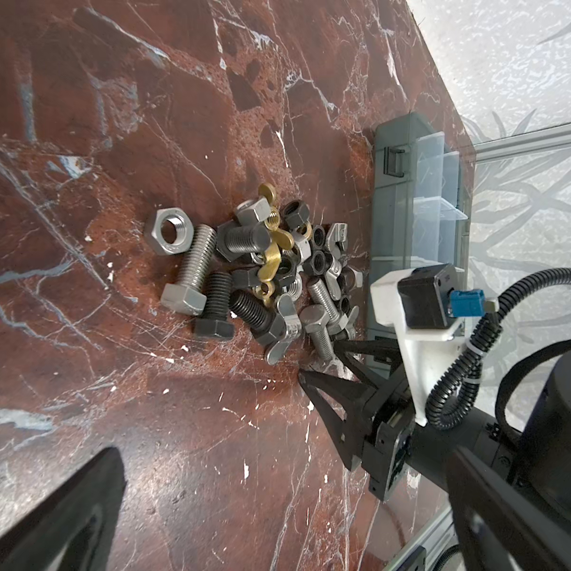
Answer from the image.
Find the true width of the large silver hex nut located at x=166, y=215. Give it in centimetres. Probably around 2.7 cm.
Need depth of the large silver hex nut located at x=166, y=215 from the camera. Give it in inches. Roughly 6.9 in from the viewpoint.
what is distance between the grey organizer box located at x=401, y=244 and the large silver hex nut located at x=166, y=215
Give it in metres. They're about 0.254 m apart.
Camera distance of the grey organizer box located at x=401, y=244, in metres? That's 0.345 m.
